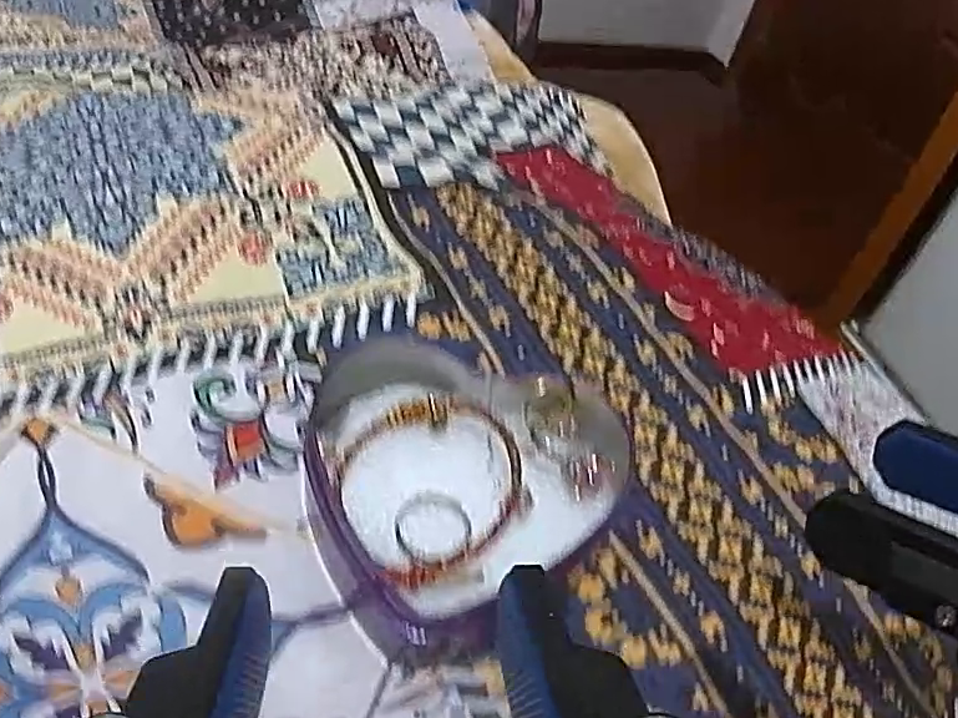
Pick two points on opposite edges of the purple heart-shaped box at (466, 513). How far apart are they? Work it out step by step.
Physical size ~ 8.2 cm
Edges: (305, 472), (587, 545)
Size in pixels = sqrt((587 - 305)**2 + (545 - 472)**2) = 291 px
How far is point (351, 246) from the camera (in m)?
0.318
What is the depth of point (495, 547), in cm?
20.9
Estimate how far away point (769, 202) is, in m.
1.659
